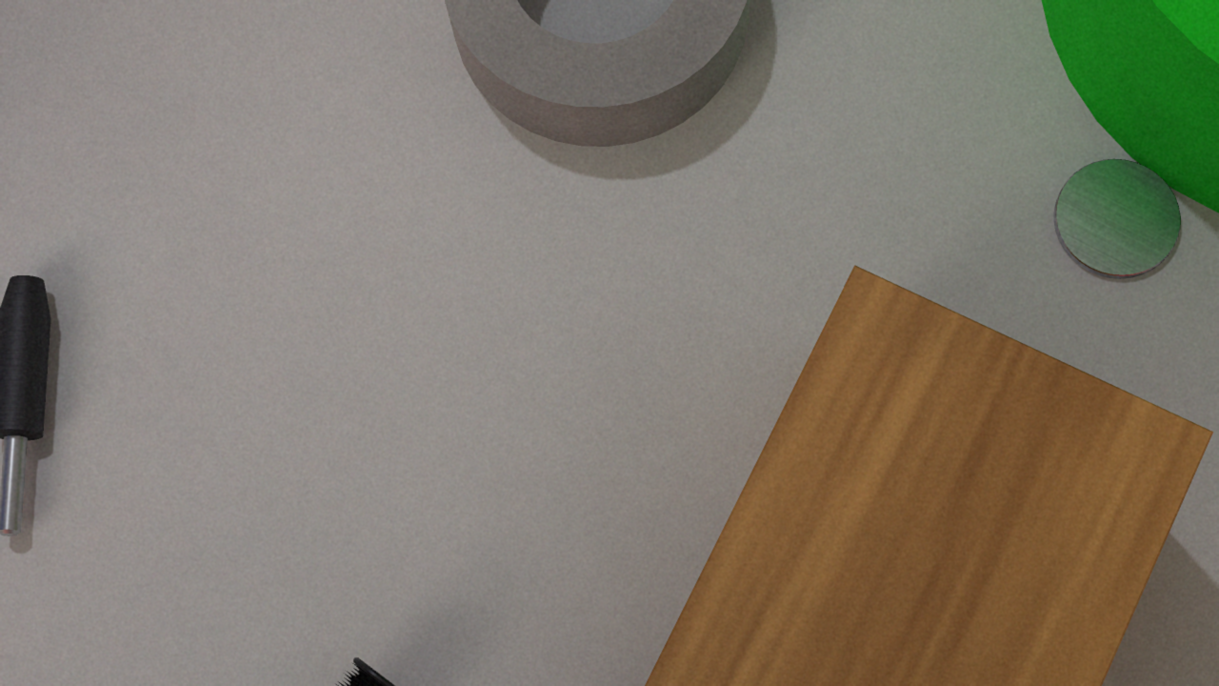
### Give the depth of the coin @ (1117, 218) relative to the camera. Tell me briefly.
The coin @ (1117, 218) is at a depth of 35.1 centimeters.

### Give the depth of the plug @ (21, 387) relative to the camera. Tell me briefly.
The plug @ (21, 387) is at a depth of 34.3 centimeters.

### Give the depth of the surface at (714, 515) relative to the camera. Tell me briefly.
The surface at (714, 515) is at a depth of 34.1 centimeters.

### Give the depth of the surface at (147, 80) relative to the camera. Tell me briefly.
The surface at (147, 80) is at a depth of 36.8 centimeters.

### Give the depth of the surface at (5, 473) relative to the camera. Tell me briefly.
The surface at (5, 473) is at a depth of 34.1 centimeters.

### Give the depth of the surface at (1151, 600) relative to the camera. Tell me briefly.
The surface at (1151, 600) is at a depth of 33.4 centimeters.

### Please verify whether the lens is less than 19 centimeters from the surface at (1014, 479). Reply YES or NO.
NO.

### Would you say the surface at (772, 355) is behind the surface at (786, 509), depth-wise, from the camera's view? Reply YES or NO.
YES.

